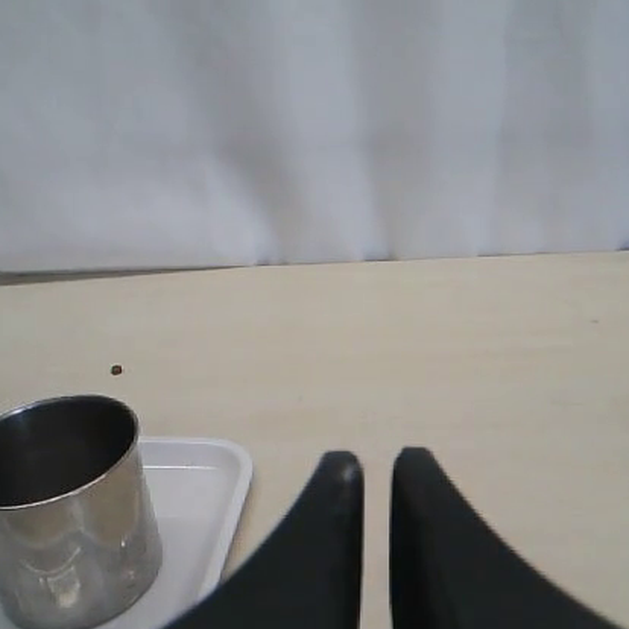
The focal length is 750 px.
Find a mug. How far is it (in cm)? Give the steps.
Location: (81, 541)
Opposite edges: (6, 414), (108, 617)
Span in the image = √((108 − 6)² + (617 − 414)²) = 227 px
Real span ≈ 10.8 cm
Depth = focal length × real span ÷ span in the image = 750 × 10.8 ÷ 227 = 35.7 cm
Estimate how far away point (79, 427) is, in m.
0.378
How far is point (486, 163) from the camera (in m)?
0.653
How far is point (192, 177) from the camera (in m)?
0.656
